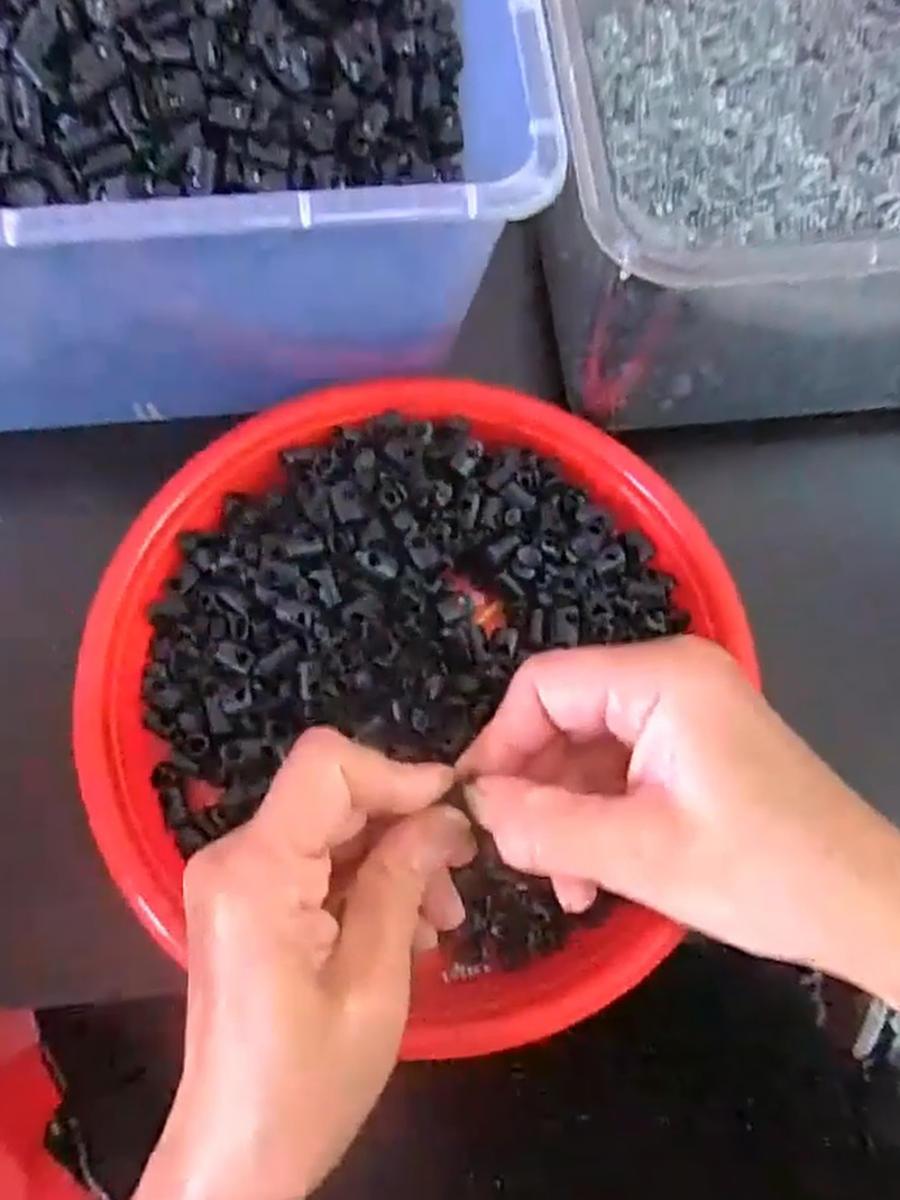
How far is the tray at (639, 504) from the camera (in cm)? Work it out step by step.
Edges: (76, 680), (761, 680)
Real span ≈ 25.4 cm
Span in the image = 761 − 76 = 685 px
Focal length ≈ 860 px
Distance from the camera = focal length × real span ÷ span in the image = 860 × 25.4 ÷ 685 = 31.9 cm
